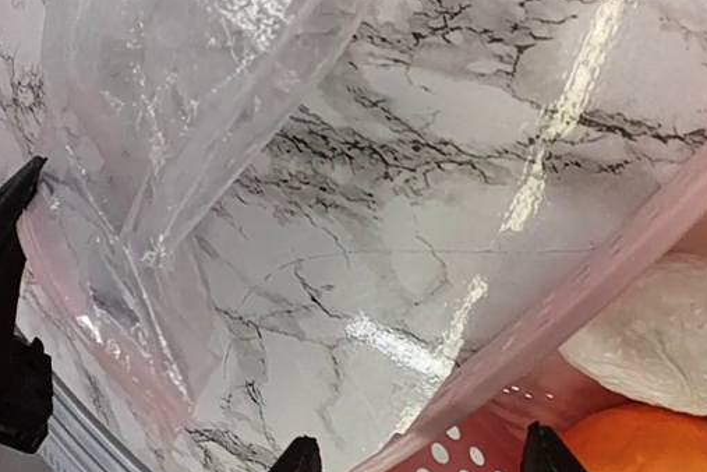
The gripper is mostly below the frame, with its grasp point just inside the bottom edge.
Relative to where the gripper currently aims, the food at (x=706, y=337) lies 8 cm to the right and 1 cm up.
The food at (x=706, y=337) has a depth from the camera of 11 cm.
